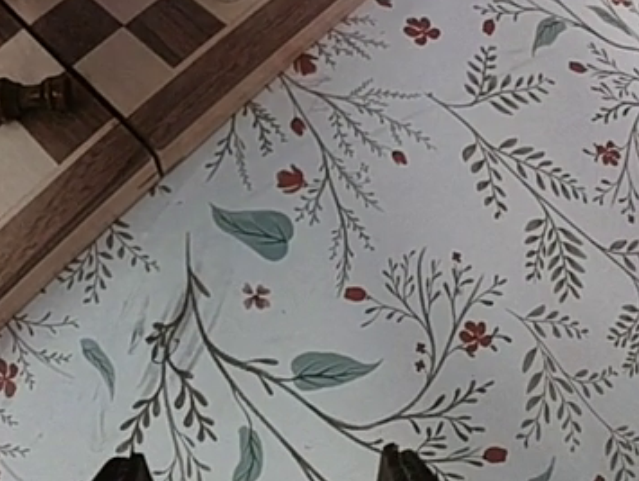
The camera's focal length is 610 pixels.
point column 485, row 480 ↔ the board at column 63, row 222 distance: 18 centimeters
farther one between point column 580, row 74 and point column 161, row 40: point column 580, row 74
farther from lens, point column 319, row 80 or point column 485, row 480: point column 319, row 80
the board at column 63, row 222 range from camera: 20 centimeters
